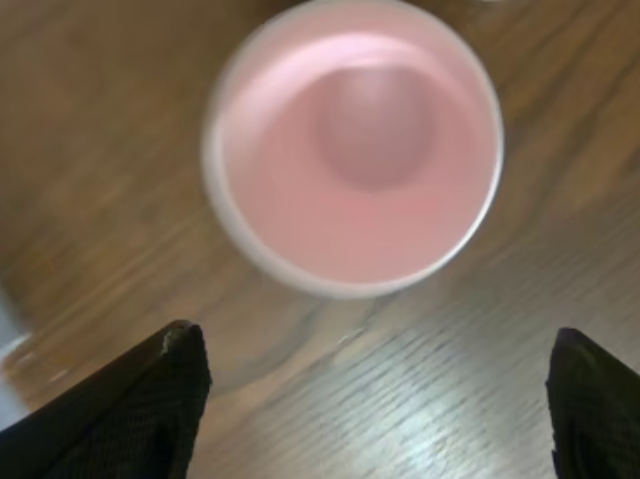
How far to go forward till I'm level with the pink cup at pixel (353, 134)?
14.1 cm along the approach axis.
